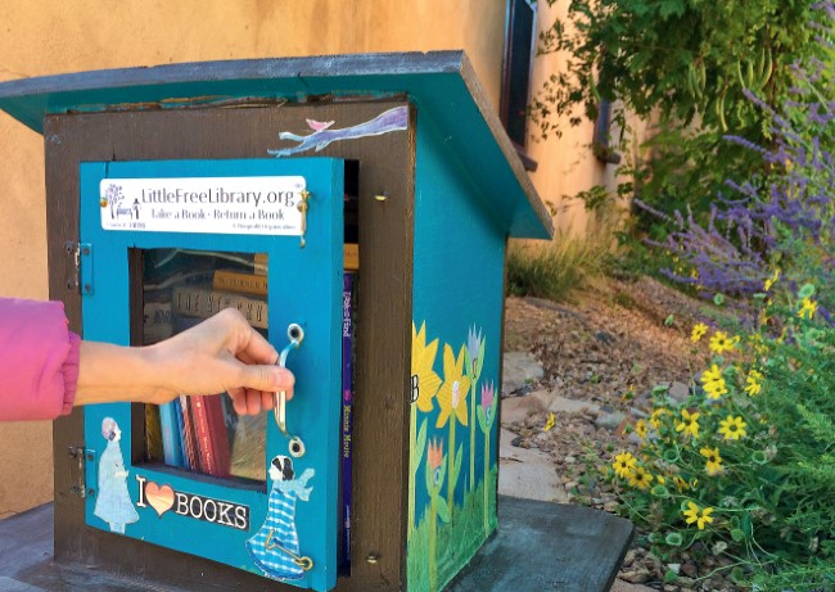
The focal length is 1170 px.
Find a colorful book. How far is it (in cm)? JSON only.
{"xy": [346, 410], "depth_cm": 117.1}
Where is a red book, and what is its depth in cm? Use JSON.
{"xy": [211, 434], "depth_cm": 125.9}
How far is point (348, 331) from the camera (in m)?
1.161
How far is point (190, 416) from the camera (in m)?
1.261
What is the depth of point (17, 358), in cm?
90.9
